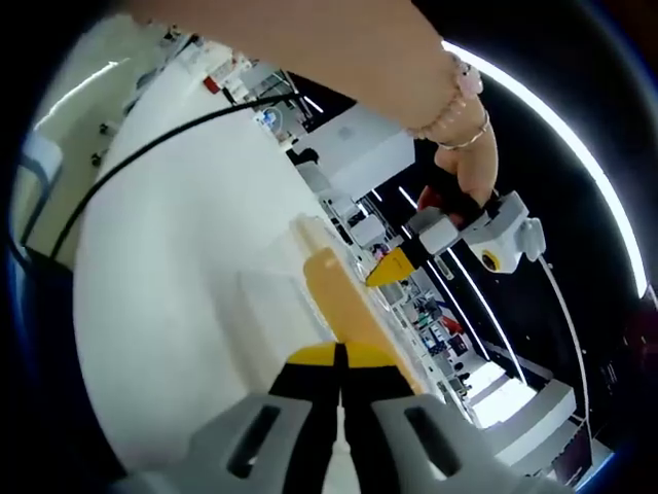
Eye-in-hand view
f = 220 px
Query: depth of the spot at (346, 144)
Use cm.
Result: 306.0 cm
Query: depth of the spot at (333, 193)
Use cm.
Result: 325.1 cm
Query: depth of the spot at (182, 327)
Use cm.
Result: 9.4 cm
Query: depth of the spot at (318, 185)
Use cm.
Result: 189.1 cm
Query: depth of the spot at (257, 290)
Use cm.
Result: 19.5 cm
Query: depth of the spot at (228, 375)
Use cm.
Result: 10.2 cm
